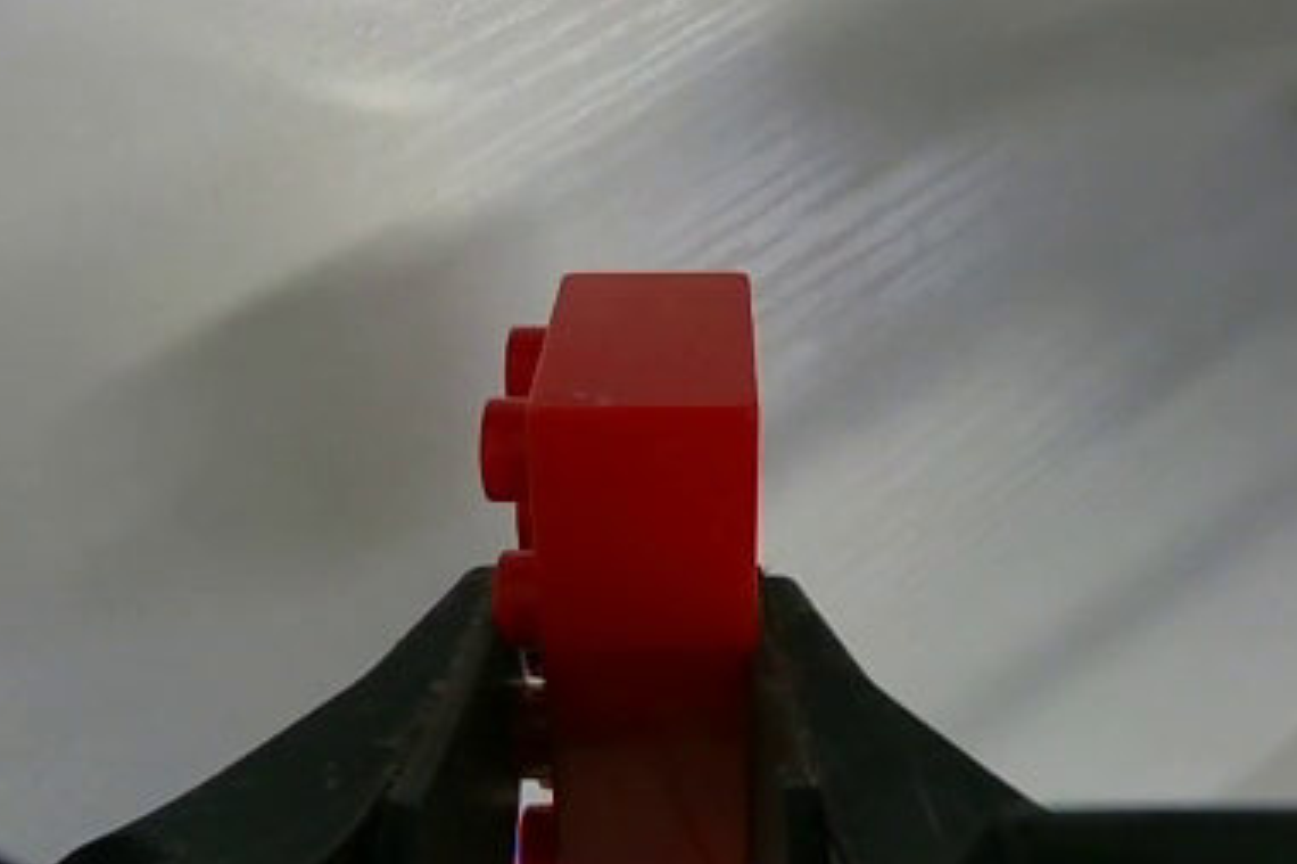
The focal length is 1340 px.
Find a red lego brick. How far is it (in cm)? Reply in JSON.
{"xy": [626, 449], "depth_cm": 11.1}
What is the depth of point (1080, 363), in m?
0.224
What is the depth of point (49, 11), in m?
0.148
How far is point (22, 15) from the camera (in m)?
0.147
